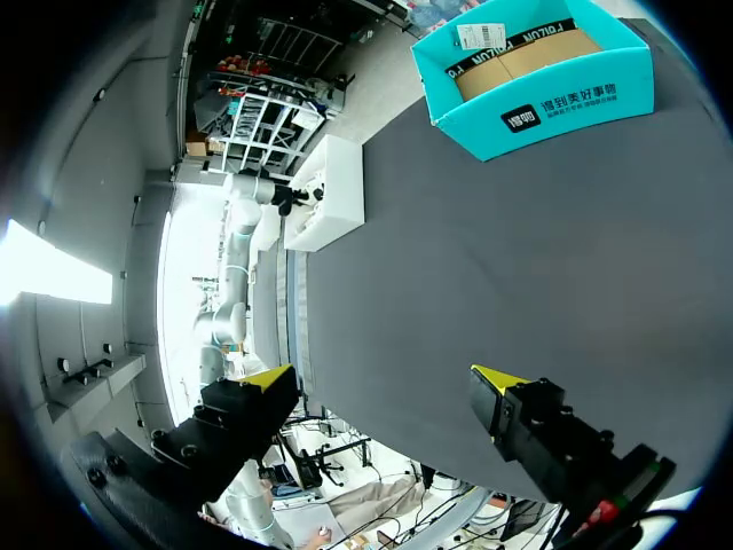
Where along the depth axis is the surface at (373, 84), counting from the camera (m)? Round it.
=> 2.15 meters
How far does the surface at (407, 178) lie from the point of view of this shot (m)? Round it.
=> 0.57 meters
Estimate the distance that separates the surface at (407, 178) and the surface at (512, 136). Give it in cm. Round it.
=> 31 centimeters
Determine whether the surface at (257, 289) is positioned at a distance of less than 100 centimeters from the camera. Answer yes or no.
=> no
